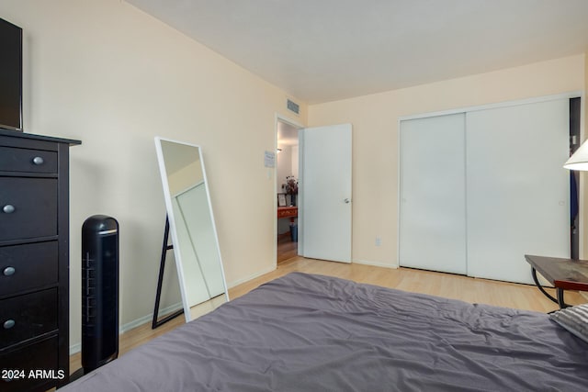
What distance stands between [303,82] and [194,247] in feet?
8.21

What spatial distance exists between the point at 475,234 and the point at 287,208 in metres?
3.26

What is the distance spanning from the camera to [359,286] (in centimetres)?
143

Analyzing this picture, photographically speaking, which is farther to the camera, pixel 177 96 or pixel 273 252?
pixel 273 252

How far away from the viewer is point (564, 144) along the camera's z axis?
9.58ft

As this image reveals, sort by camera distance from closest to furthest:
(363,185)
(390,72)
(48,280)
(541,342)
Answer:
(541,342) < (48,280) < (390,72) < (363,185)

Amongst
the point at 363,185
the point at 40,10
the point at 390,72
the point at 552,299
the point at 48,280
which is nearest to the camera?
the point at 48,280

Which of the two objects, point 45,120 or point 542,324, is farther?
point 45,120

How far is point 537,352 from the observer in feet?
2.74

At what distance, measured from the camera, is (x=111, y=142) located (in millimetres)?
1952

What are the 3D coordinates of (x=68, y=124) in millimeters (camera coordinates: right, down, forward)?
(-1453, -462, 1729)

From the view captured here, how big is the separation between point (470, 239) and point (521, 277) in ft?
2.10

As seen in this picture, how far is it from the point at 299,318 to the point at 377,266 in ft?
10.3

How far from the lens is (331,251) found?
4195 millimetres

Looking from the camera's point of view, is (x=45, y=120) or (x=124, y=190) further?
(x=124, y=190)

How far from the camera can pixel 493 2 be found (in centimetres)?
201

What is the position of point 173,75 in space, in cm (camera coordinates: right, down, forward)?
(-106, -105, 235)

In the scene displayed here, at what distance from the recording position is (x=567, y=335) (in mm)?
920

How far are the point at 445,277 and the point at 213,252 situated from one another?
2.83 meters

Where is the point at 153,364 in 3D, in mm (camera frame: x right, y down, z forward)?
(-397, 477, 762)

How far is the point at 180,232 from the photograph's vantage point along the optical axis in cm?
218

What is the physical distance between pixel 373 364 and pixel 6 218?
1525 millimetres

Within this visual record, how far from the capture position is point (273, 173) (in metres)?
3.69
